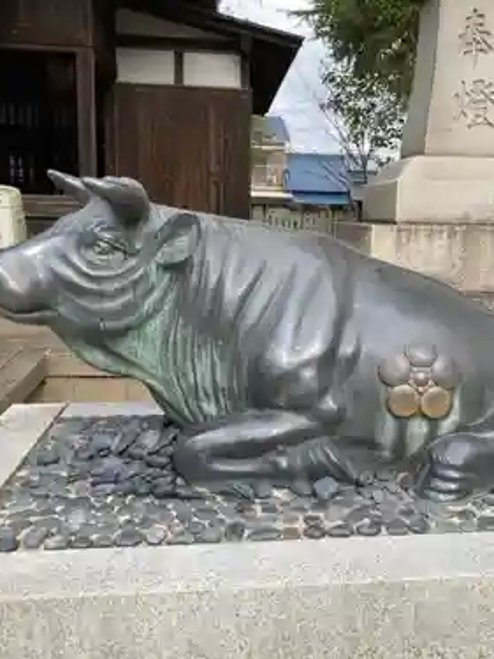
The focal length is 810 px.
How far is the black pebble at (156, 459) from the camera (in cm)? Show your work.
Endpoints: (145, 459), (171, 460)
True span ≈ 6.9 cm
Span in pixels = √((171 − 145)² + (460 − 459)²) = 26 px
Depth = focal length × true span ÷ span in pixels = 810 × 6.9 ÷ 26 = 215.0 cm
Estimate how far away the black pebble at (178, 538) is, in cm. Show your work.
Endpoints: (164, 541), (195, 541)
True span ≈ 6.3 cm
Span in pixels = 195 − 164 = 31 px
Depth = focal length × true span ÷ span in pixels = 810 × 6.3 ÷ 31 = 164.6 cm
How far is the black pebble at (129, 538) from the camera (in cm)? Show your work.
Endpoints: (115, 539), (143, 538)
True span ≈ 5.9 cm
Span in pixels = √((143 − 115)² + (539 − 538)²) = 28 px
Depth = focal length × true span ÷ span in pixels = 810 × 5.9 ÷ 28 = 170.7 cm
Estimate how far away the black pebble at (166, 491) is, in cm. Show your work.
Endpoints: (153, 493), (176, 492)
True span ≈ 5.5 cm
Span in pixels = √((176 − 153)² + (493 − 492)²) = 23 px
Depth = focal length × true span ÷ span in pixels = 810 × 5.5 ÷ 23 = 193.7 cm
